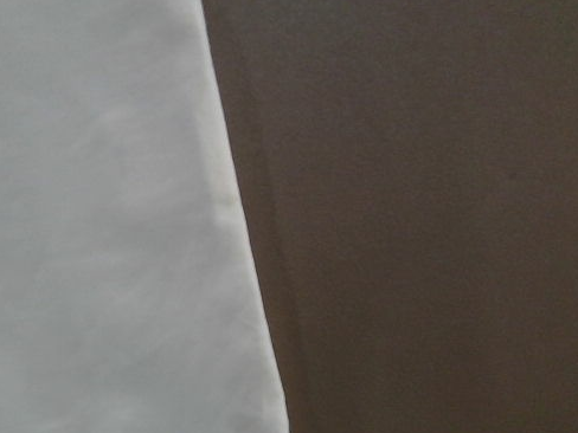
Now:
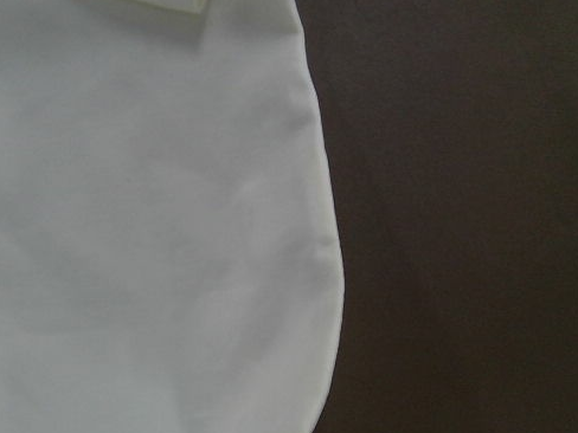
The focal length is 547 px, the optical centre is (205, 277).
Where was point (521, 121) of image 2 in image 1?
[462, 39]
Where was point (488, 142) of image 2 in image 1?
[421, 66]
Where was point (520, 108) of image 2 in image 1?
[461, 22]
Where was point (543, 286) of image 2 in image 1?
[487, 254]
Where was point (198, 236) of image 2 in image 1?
[41, 184]
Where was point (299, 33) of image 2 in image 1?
out of view
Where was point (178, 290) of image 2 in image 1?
[13, 259]
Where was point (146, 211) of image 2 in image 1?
out of view
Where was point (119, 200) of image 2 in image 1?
out of view
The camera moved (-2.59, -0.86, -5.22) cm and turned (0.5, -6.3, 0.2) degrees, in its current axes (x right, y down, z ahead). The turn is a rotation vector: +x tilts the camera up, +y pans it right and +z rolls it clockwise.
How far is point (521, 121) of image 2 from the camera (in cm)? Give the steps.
Match in image 1: (462, 39)
Lens distortion: small
With the camera's turn undone = (462, 39) rotated by (-0.5, 6.3, -0.2) degrees = (538, 29)
Disparity in y = 29 − 121 = -92 px
Pixels from centre = 29 − 277 = -248 px
Depth = (focal length × move down − pixels from centre × move ahead) / disparity = (547 × (-0.86) − (-248) × (-5.22)) / (-92) = (-470.42 − 1294.56) / (-92) = -1764.98 / (-92) = 19.2 cm
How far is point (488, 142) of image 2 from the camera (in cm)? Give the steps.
Match in image 1: (421, 66)
Lens distortion: small
With the camera's turn undone = (421, 66) rotated by (-0.5, 6.3, -0.2) degrees = (492, 60)
Disparity in y = 60 − 142 = -82 px
Pixels from centre = 60 − 277 = -217 px
Depth = (focal length × move down − pixels from centre × move ahead) / disparity = (547 × (-0.86) − (-217) × (-5.22)) / (-82) = (-470.42 − 1132.74) / (-82) = -1603.16 / (-82) = 19.6 cm
